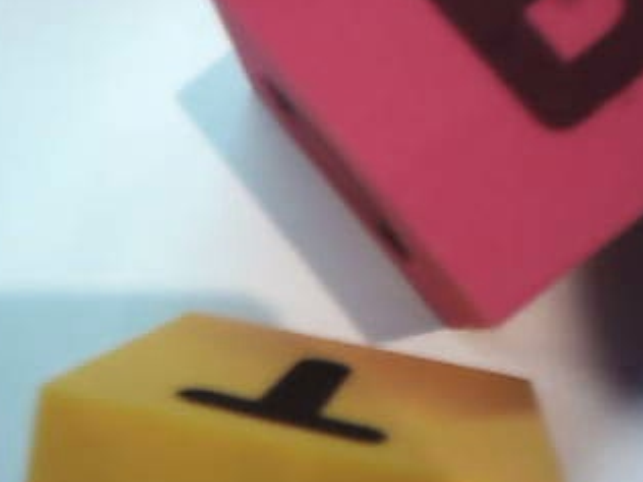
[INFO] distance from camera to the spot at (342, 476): 8.1 cm
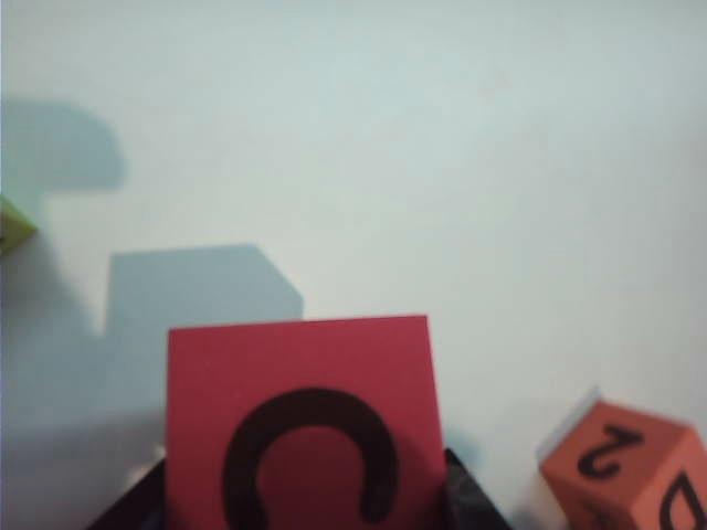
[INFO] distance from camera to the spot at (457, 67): 23.0 cm
